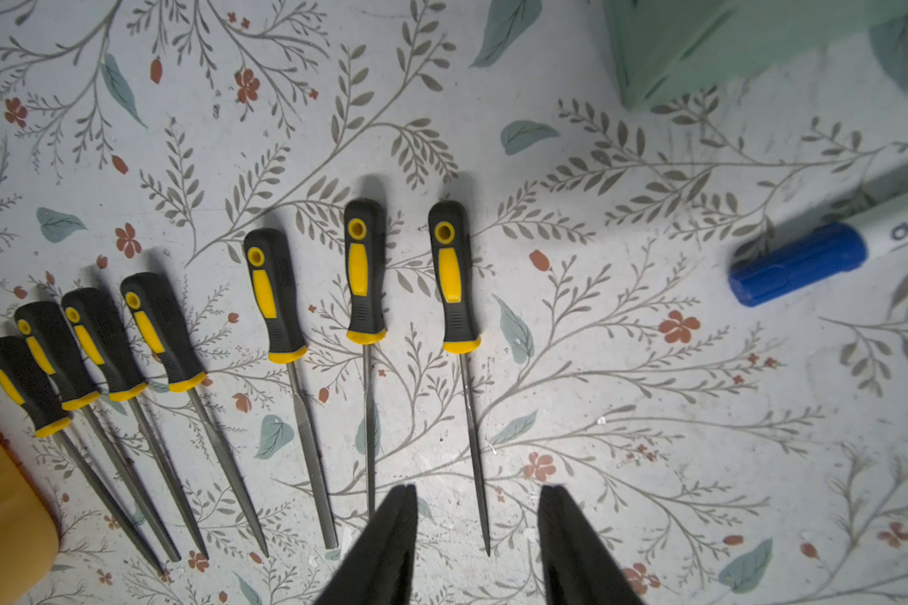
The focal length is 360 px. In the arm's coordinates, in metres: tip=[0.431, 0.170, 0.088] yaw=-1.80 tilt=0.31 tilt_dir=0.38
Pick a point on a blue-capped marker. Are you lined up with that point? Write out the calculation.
Blue-capped marker: at (799, 264)
Where the gripper would land: (514, 374)
Error right in the picture ≈ 0.103 m
Error up in the picture ≈ 0.055 m
Picture right, in the arm's axes = (cos(yaw), sin(yaw)) = (cos(-1.80), sin(-1.80)) = (-0.227, -0.974)
Picture up, in the arm's axes = (-sin(yaw), cos(yaw)) = (0.974, -0.227)
Move = error right * picture right + error up * picture up = 0.103 * (-0.227, -0.974) + 0.055 * (0.974, -0.227) = (0.030, -0.113) m
Goal = tip + move = (0.431, 0.170) + (0.030, -0.113) = (0.461, 0.057) m
Distance to move = sqrt(0.030^2 + (-0.113)^2) = 0.117 m
Lined up (within 0.02 m)? 0.117 >= 0.02, so no
